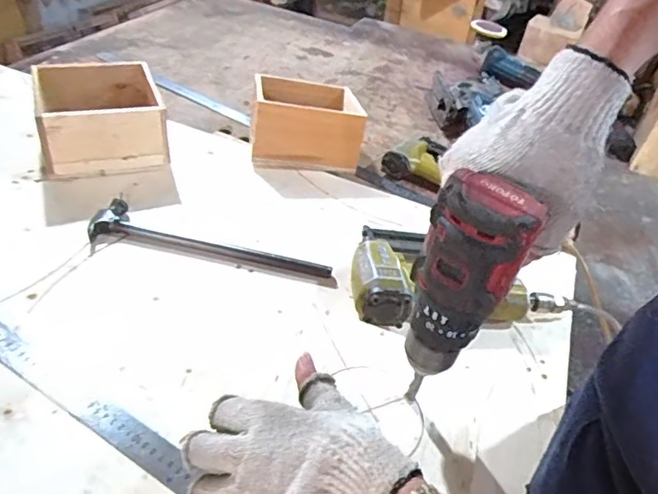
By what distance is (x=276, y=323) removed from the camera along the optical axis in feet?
1.900

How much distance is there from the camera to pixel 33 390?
1.580ft

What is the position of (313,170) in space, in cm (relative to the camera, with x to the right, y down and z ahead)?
(-2.4, -11.8, 80.4)

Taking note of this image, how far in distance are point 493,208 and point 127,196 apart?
563mm

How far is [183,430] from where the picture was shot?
46.9 centimetres

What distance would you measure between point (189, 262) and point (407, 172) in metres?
0.399

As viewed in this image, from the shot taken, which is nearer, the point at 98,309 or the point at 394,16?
the point at 98,309

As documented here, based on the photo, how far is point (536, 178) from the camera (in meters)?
0.310

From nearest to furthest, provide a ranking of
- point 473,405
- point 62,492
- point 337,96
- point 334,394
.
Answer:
point 334,394 → point 62,492 → point 473,405 → point 337,96

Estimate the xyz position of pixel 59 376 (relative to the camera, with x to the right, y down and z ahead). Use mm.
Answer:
(-256, 123, 496)

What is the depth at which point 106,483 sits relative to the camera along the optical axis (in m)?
0.426

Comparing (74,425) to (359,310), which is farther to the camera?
(359,310)

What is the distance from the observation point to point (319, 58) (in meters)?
1.215

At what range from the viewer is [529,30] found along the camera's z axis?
2.406 metres

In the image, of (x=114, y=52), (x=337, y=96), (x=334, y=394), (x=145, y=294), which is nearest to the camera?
(x=334, y=394)

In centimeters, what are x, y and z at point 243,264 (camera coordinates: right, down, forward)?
(-10.4, 2.1, 63.6)

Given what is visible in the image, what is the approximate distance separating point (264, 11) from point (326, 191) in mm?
870

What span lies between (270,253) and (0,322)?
0.963 feet

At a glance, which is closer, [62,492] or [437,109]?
[62,492]

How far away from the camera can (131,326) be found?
55.1cm

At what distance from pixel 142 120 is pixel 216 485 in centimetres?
53.2

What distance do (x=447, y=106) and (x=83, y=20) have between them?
151.4 cm

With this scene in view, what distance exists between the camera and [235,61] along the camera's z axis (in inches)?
45.48
